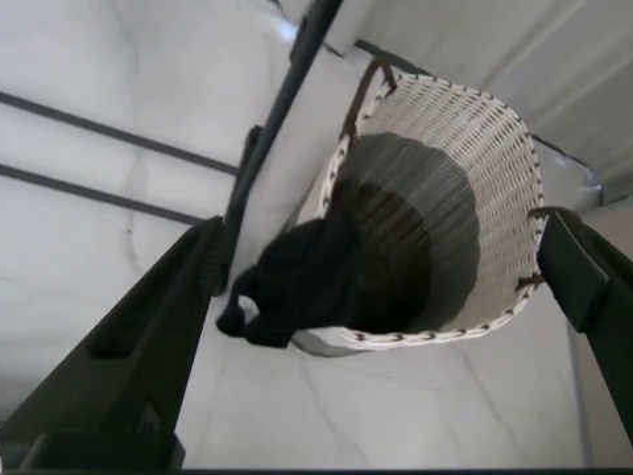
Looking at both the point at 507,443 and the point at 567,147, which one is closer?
the point at 507,443

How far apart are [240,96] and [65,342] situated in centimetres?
62.3

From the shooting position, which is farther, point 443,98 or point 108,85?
point 108,85

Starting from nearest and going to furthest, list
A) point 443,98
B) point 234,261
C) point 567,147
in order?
1. point 443,98
2. point 234,261
3. point 567,147

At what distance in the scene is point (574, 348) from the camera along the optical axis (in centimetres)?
113.0

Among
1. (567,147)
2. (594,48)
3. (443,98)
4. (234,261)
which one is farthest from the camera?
(567,147)

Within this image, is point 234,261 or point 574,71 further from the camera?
point 574,71

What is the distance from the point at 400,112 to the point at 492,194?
229 mm

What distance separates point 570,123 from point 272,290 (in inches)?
51.49

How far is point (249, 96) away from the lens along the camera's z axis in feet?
3.366

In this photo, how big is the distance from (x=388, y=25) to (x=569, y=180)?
0.867 metres

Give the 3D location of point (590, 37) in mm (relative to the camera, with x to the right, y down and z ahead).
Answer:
(706, -517, 1039)

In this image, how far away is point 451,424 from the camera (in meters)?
0.929

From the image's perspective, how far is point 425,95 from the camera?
2.180 ft

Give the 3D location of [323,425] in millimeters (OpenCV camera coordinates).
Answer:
(15, 363, 825)

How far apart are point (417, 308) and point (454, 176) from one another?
0.270 metres

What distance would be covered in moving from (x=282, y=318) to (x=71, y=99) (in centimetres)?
70.4

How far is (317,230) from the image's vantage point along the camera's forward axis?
0.459 metres

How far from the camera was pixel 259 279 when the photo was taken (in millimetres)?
450

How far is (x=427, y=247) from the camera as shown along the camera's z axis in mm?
882

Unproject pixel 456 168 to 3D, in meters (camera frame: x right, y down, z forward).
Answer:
(0.274, -0.135, 0.814)

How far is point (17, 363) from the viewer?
0.692m

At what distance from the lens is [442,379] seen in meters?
0.959
